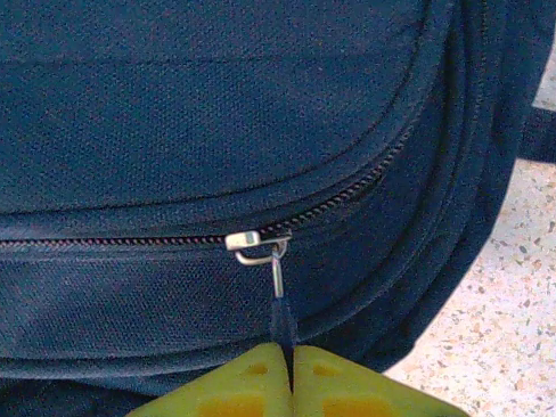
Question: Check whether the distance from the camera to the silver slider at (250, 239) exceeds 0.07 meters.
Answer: yes

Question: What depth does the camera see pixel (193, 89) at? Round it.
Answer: approx. 0.10 meters

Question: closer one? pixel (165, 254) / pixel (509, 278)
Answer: pixel (165, 254)

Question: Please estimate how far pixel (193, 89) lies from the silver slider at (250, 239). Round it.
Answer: approx. 0.04 meters

